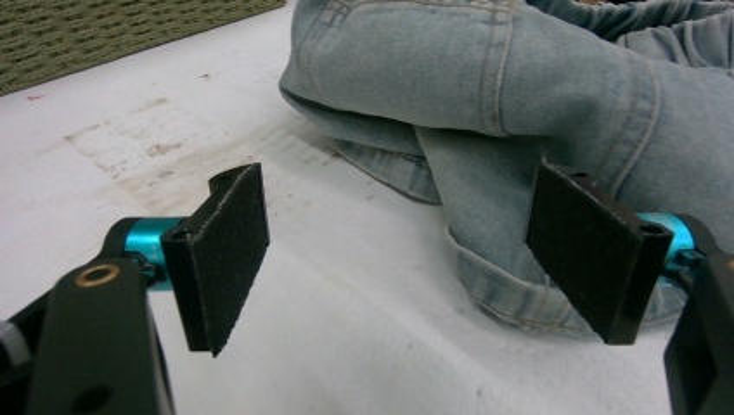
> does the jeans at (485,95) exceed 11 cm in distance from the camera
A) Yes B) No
A
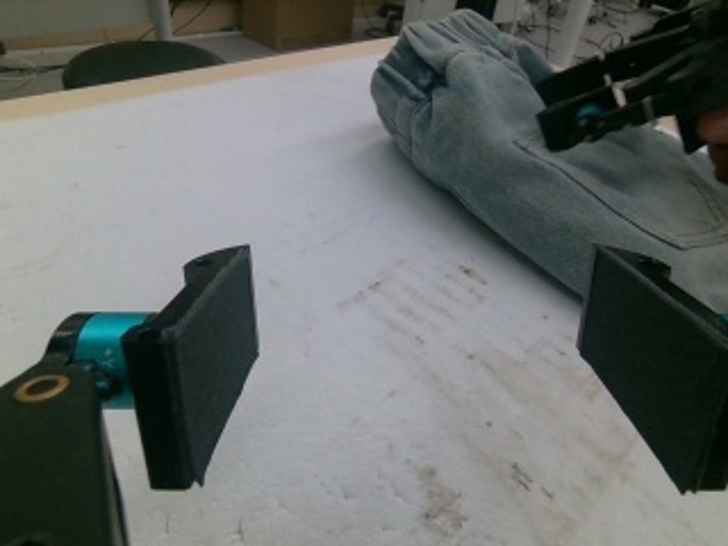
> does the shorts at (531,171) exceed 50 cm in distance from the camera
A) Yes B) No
B
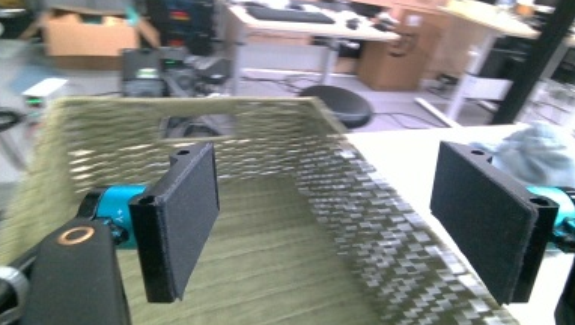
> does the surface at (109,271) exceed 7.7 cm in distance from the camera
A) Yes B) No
B
